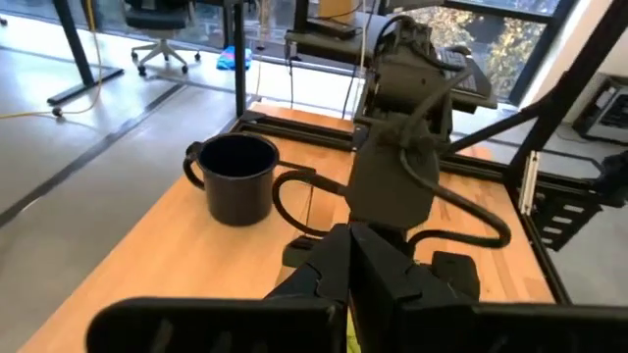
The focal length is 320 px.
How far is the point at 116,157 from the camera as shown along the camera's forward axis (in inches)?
79.06

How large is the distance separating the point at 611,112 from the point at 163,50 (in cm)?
426.3

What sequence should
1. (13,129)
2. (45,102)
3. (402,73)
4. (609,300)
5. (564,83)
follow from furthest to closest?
(45,102) > (13,129) > (609,300) > (564,83) > (402,73)

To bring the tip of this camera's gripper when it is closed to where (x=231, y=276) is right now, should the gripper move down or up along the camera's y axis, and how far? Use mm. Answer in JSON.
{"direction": "down", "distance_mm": 92}

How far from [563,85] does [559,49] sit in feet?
9.934

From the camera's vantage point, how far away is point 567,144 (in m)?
2.851

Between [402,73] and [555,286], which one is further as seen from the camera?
[555,286]

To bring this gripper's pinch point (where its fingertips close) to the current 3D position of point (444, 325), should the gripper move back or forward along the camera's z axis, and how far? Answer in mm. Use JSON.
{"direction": "back", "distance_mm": 69}

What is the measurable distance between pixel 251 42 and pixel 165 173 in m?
1.217

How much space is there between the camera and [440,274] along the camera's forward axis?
0.276 meters

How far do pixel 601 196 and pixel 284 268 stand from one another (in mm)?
858

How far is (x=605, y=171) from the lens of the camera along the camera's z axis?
77.6 cm

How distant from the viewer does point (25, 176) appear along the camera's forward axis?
1782mm

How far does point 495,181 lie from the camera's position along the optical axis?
2.739 ft

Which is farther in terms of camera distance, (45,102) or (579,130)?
(579,130)

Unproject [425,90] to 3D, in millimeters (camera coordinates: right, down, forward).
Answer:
(94, -77, 275)

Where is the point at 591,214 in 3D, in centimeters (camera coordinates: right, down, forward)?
(70.9, 8.9, 81.2)

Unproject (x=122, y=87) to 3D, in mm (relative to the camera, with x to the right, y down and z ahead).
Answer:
(-1693, -801, 2733)

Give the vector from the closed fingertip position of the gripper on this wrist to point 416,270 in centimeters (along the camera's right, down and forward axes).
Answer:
(1.2, 0.1, -4.0)

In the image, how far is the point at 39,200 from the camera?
1.657 meters

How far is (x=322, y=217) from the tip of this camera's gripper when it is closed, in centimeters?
55.1

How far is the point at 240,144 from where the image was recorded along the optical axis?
1.463ft

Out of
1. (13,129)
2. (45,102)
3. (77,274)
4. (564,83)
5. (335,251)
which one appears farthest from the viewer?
(45,102)

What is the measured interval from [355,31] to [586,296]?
1707 millimetres

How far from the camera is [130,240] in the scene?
385 mm

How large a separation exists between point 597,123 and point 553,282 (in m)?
3.244
